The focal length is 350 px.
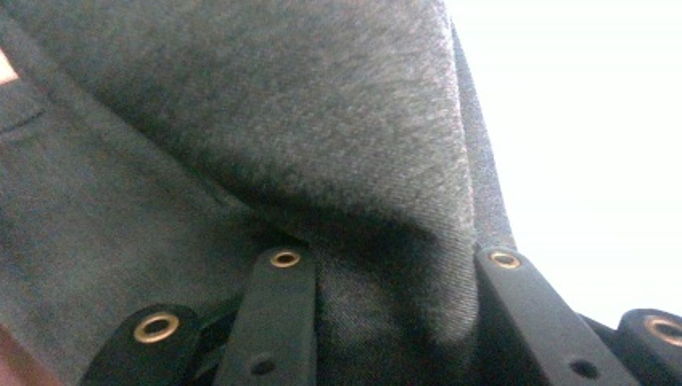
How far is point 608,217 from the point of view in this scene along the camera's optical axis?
28.3 centimetres

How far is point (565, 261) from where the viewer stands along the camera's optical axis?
0.260 metres

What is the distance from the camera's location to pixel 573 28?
1.164 feet

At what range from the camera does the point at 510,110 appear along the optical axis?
0.970 ft

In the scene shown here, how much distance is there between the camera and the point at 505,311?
6.1 cm

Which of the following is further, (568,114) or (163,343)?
(568,114)

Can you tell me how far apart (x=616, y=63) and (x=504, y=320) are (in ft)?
1.364

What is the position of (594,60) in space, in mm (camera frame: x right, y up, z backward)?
(252, 133, -345)

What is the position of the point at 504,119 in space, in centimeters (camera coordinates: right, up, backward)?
(13.6, 6.1, -29.0)

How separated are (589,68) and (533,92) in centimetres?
8.5

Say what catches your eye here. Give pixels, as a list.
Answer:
- grey cloth (322, 145)

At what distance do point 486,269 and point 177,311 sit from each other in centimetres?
6.1

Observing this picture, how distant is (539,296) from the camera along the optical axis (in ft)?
0.210

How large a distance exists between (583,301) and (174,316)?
0.286 meters

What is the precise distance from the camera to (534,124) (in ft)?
0.975

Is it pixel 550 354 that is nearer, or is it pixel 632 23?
pixel 550 354

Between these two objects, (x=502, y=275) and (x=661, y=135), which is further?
(x=661, y=135)

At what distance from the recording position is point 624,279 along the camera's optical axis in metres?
0.267
